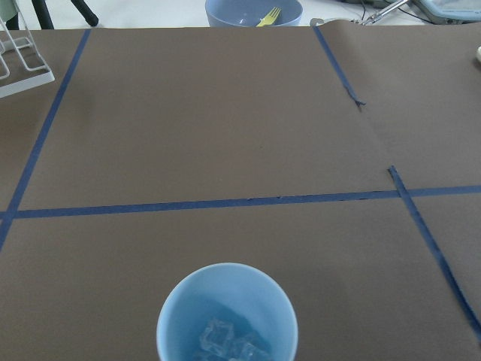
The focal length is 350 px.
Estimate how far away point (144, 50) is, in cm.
55.5
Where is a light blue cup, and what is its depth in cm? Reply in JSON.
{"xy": [226, 314], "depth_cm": 24.1}
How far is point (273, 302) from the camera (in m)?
0.22
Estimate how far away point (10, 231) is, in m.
0.33
